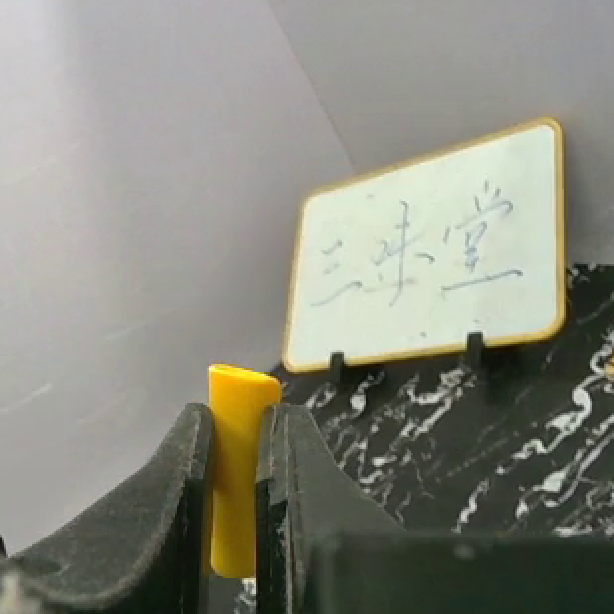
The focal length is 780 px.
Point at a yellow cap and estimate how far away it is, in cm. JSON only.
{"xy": [239, 394], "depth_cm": 14.3}
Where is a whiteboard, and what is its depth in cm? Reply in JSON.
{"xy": [426, 253], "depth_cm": 73.7}
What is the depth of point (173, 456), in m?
0.11
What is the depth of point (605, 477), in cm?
50.7
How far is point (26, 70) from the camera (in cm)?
75.5
